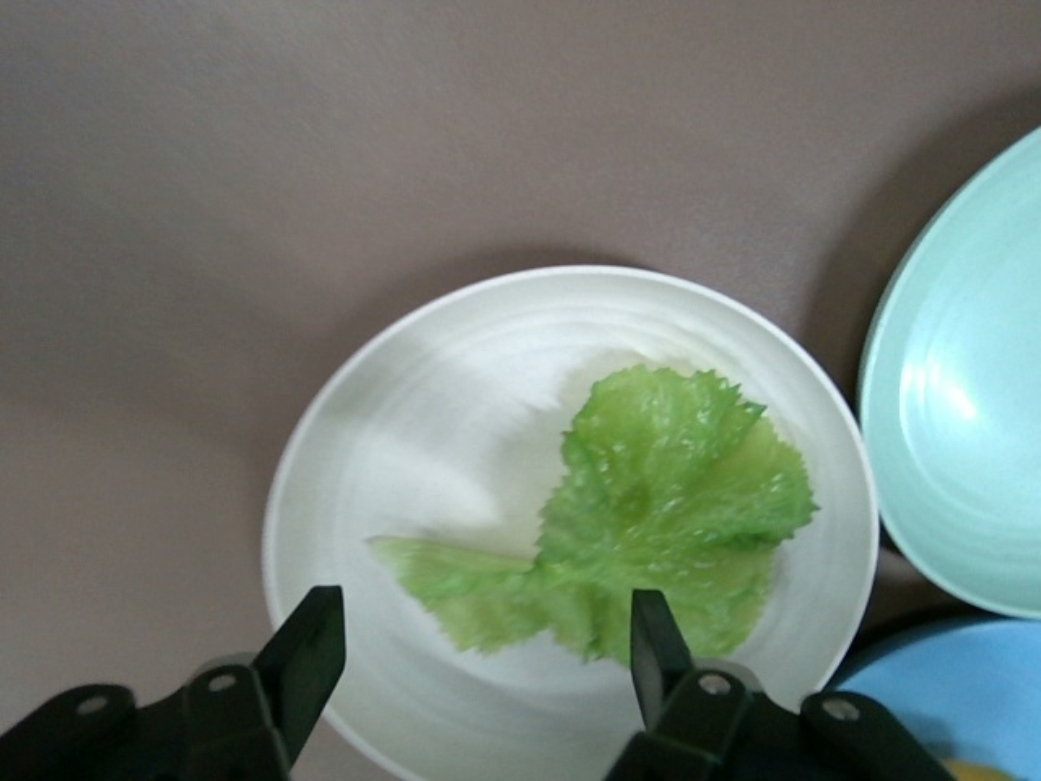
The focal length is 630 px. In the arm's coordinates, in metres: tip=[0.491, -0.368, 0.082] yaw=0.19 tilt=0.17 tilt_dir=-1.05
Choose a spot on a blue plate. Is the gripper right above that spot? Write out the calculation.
Blue plate: at (952, 357)
Going straight down, the gripper lands at: (487, 502)
Gap right in the picture ≈ 0.177 m
Gap up in the picture ≈ 0.054 m
Picture right, in the arm's axes = (cos(yaw), sin(yaw)) = (cos(0.19), sin(0.19)) = (0.982, 0.189)
Picture up, in the arm's axes = (-sin(yaw), cos(yaw)) = (-0.189, 0.982)
Move = gap right * picture right + gap up * picture up = 0.177 * (0.982, 0.189) + 0.054 * (-0.189, 0.982) = (0.164, 0.086) m
New position = tip + move = (0.491, -0.368) + (0.164, 0.086) = (0.655, -0.282) m
Length of the move = sqrt(0.164^2 + 0.086^2) = 0.185 m
Lined up (within 0.02 m)? 0.185 >= 0.02, so no
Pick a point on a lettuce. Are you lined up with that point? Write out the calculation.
Lettuce: at (680, 495)
Going straight down, the gripper lands at: (487, 502)
Gap right in the picture ≈ 0.074 m
Gap up in the picture ≈ 0.004 m
Picture right, in the arm's axes = (cos(yaw), sin(yaw)) = (cos(0.19), sin(0.19)) = (0.982, 0.189)
Picture up, in the arm's axes = (-sin(yaw), cos(yaw)) = (-0.189, 0.982)
Move = gap right * picture right + gap up * picture up = 0.074 * (0.982, 0.189) + 0.004 * (-0.189, 0.982) = (0.072, 0.018) m
New position = tip + move = (0.491, -0.368) + (0.072, 0.018) = (0.563, -0.350) m
Length of the move = sqrt(0.072^2 + 0.018^2) = 0.074 m
Lined up (within 0.02 m)? 0.074 >= 0.02, so no
